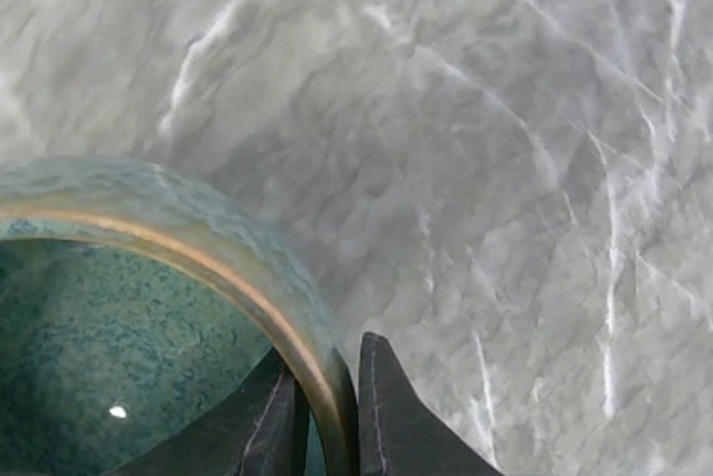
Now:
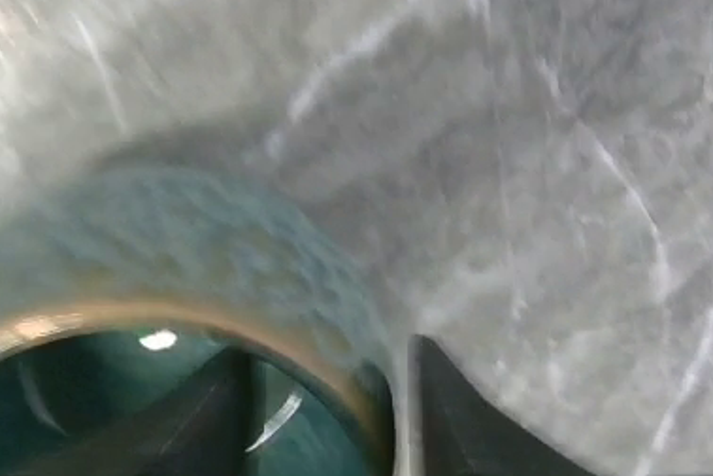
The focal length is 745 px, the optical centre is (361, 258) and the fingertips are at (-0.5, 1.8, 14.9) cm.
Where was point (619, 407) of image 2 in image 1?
[557, 297]
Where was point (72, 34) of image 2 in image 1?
out of view
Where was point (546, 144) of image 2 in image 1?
[396, 71]
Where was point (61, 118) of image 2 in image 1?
out of view
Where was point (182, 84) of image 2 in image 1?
[76, 98]
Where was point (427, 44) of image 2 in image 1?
[267, 15]
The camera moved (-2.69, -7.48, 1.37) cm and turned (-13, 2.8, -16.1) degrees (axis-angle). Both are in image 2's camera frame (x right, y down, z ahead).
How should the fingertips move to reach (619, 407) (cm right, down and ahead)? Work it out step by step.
In image 1: (557, 297)
Lens distortion: small
Corrected for the turn = (557, 297) rotated by (13, -2.8, 16.1) degrees = (525, 177)
Shift in y = 177 - 407 = -230 px
Pixels from centre = 177 - 258 = -81 px
Depth = (focal length * move down - pixels from centre * move ahead) / shift = (745 * (-7.48) - (-81) * 1.37) / (-230) = (-5572.6 - (-110.97)) / (-230) = -5461.63 / (-230) = 23.7 cm
Right of the camera = (x - centre x) * depth / focal length = (619 - 361) * 23.7 / 745 = 8.2 cm
Down from the camera = (y - centre y) * depth / focal length = (407 - 258) * 23.7 / 745 = 4.7 cm
From the fingertips = (right, down, depth) - fingertips = (8.2, 4.7, 23.7) - (-0.5, 1.8, 14.9) = (8.7, 2.9, 8.8) cm
Is that point where the fingertips would close? no
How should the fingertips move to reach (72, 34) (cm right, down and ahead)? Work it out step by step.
In image 1: out of view, so can't triangulate
Depth ~ 17.5 cm
Right of the camera = (x - centre x) * depth / focal length = (72 - 361) * 17.5 / 745 = -6.8 cm
Down from the camera = (y - centre y) * depth / focal length = (34 - 258) * 17.5 / 745 = -5.3 cm
From the fingertips = (right, down, depth) - fingertips = (-6.8, -5.3, 17.5) - (-0.5, 1.8, 14.9) = (-6.3, -7.1, 2.6) cm
Is that point where the fingertips would close? no
